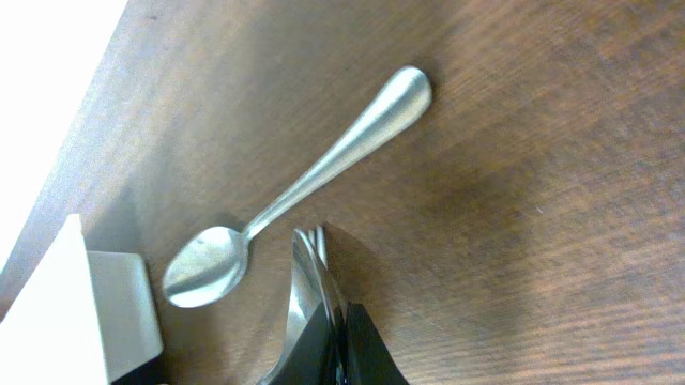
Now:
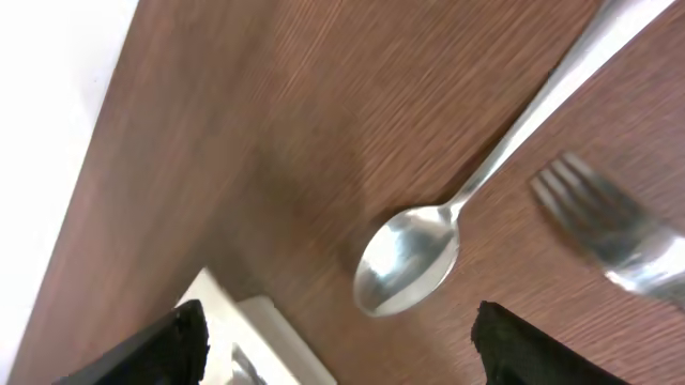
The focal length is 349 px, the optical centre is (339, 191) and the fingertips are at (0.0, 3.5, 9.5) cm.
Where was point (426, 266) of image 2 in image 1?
[212, 279]
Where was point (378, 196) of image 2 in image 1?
[215, 207]
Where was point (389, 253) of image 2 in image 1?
[194, 257]
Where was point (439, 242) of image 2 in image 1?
[227, 262]
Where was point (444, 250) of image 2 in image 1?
[227, 270]
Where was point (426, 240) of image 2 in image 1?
[219, 258]
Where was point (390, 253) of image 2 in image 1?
[195, 257]
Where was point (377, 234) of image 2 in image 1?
[195, 239]
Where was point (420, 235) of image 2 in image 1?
[216, 251]
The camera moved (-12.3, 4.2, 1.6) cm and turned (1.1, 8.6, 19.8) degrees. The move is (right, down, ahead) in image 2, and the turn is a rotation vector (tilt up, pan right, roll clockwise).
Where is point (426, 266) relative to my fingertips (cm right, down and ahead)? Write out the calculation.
In image 1: (212, 279)
Lens distortion: small
With the camera's turn undone = (212, 279) rotated by (-1.1, -8.6, -19.8) degrees = (191, 342)
Disparity in x = 191 - 426 = -235 px
Pixels from centre = 191 - 339 = -148 px
Depth = (focal length * move right - pixels from centre * move ahead) / disparity = (349 * (-12.3) - (-148) * 1.6) / (-235) = (-4292.7 - (-236.8)) / (-235) = -4055.9 / (-235) = 17.3 cm
Right of the camera = (x - centre x) * depth / focal length = (426 - 339) * 17.3 / 349 = 4.3 cm
Down from the camera = (y - centre y) * depth / focal length = (266 - 191) * 17.3 / 349 = 3.7 cm
Offset = (right, down, depth) - fingertips = (4.3, 3.7, 17.3) - (0.0, 3.5, 9.5) = (4.3, 0.2, 7.8) cm
Between the fingers? no
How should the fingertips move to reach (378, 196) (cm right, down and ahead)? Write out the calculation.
In image 1: (215, 207)
Lens distortion: small
With the camera's turn undone = (215, 207) rotated by (-1.1, -8.6, -19.8) degrees = (168, 268)
Disparity in x = 168 - 378 = -210 px
Pixels from centre = 168 - 339 = -171 px
Depth = (focal length * move right - pixels from centre * move ahead) / disparity = (349 * (-12.3) - (-171) * 1.6) / (-210) = (-4292.7 - (-273.6)) / (-210) = -4019.1 / (-210) = 19.1 cm
Right of the camera = (x - centre x) * depth / focal length = (378 - 339) * 19.1 / 349 = 2.1 cm
Down from the camera = (y - centre y) * depth / focal length = (196 - 191) * 19.1 / 349 = 0.3 cm
Offset = (right, down, depth) - fingertips = (2.1, 0.3, 19.1) - (0.0, 3.5, 9.5) = (2.1, -3.2, 9.6) cm
Between the fingers? no
